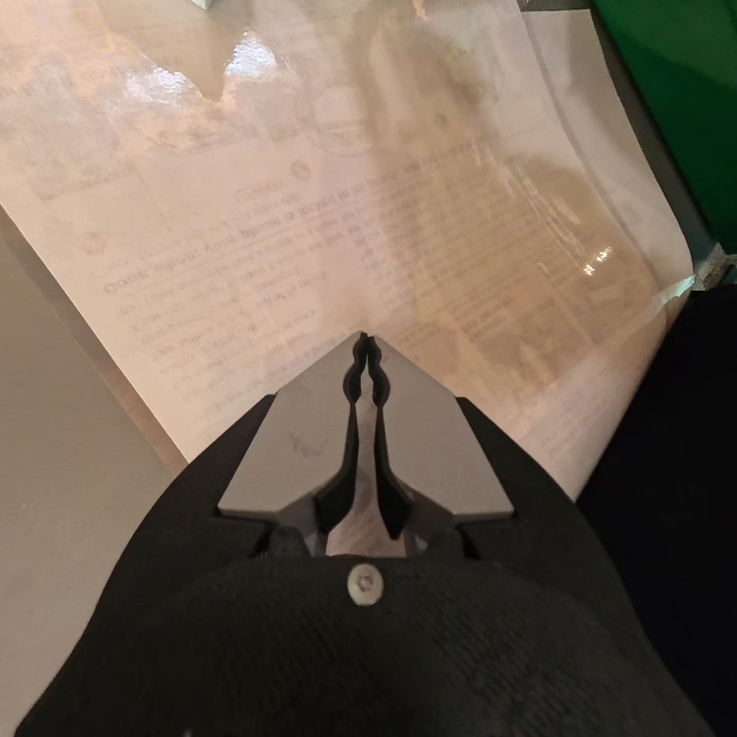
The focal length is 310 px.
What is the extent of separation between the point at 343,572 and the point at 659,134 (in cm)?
36.6

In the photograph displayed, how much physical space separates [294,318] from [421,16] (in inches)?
6.92

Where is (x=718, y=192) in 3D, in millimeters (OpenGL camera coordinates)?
(275, 138, -243)

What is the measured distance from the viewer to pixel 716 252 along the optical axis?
0.888ft

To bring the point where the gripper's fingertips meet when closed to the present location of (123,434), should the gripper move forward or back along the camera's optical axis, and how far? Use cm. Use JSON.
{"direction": "back", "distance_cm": 3.4}

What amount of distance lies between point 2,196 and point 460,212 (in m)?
0.189

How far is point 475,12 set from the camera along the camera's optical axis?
0.575 feet

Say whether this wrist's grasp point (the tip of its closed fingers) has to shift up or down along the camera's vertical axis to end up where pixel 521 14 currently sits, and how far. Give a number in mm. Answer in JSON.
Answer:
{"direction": "up", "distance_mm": 200}

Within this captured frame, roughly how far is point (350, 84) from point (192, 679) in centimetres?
20.9

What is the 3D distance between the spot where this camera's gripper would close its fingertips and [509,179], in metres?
0.132

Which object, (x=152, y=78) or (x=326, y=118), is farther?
(x=326, y=118)

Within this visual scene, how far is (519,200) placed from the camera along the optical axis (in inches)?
7.29

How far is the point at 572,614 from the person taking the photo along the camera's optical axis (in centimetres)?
4.9

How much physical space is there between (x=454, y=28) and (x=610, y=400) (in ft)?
0.775

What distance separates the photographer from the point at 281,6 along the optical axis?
137 millimetres

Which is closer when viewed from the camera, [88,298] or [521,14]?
[88,298]

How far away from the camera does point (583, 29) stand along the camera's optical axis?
0.207 metres

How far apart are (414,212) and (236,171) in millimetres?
86

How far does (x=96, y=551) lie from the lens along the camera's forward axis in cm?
11.5

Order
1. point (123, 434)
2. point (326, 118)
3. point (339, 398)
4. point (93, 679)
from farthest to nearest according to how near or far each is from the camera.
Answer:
point (326, 118) → point (123, 434) → point (339, 398) → point (93, 679)

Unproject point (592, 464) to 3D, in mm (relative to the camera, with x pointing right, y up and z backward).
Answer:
(137, -59, -190)

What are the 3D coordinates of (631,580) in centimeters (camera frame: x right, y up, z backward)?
(12.7, -10.3, -15.0)

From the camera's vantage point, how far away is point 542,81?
194 mm

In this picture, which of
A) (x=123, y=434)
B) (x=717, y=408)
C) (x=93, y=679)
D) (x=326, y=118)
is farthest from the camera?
(x=717, y=408)

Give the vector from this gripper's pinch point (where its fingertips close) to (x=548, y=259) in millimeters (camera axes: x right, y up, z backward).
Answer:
(110, 52, -37)

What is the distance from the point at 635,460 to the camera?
0.591 feet
